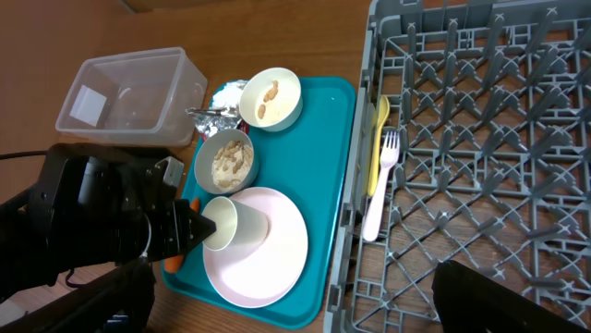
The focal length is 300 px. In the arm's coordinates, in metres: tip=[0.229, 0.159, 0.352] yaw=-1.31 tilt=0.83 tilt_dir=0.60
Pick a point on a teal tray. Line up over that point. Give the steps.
Teal tray: pixel (302, 152)
Going straight down, the gripper lands at: (381, 272)
Gap right in the image ≈ -0.116 m
Gap up in the image ≈ 0.196 m
Image right, in the arm's axes = (cos(yaw), sin(yaw)) = (cos(-1.31), sin(-1.31)) = (0.258, -0.966)
Image up, in the arm's axes = (-sin(yaw), cos(yaw)) = (0.966, 0.258)
Move = gap right · image right + gap up · image up = -0.116 · (0.258, -0.966) + 0.196 · (0.966, 0.258) = (0.159, 0.163) m
Target = tip + move = (0.229, 0.159) + (0.159, 0.163) = (0.388, 0.322) m
Distance to move = √(0.159² + 0.163²) = 0.228 m
Lined up to begin with (within 0.02 m)? 0.228 ≥ 0.02, so no
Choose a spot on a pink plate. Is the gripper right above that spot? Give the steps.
Pink plate: pixel (253, 280)
Going straight down, the gripper lands at: (381, 272)
Gap right in the image ≈ -0.199 m
Gap up in the image ≈ -0.013 m
Image right, in the arm's axes = (cos(yaw), sin(yaw)) = (cos(-1.31), sin(-1.31)) = (0.258, -0.966)
Image up, in the arm's axes = (-sin(yaw), cos(yaw)) = (0.966, 0.258)
Move = gap right · image right + gap up · image up = -0.199 · (0.258, -0.966) + (-0.013) · (0.966, 0.258) = (-0.064, 0.189) m
Target = tip + move = (0.229, 0.159) + (-0.064, 0.189) = (0.165, 0.348) m
Distance to move = √((-0.064)² + 0.189²) = 0.200 m
Lined up (within 0.02 m)? 0.200 ≥ 0.02, so no
